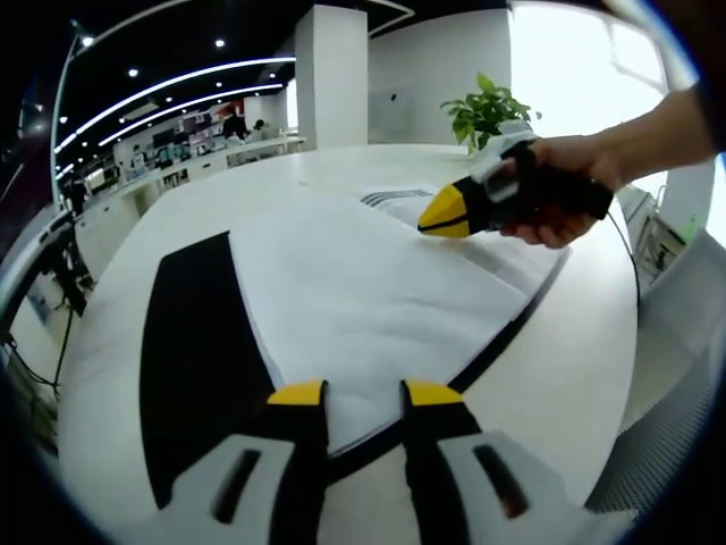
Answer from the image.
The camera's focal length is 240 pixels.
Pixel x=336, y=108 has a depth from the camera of 233.5cm.
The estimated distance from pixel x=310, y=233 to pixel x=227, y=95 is 725.9cm.
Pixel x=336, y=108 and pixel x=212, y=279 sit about 289.2cm from each other.
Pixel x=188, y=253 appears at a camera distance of 24.9cm.
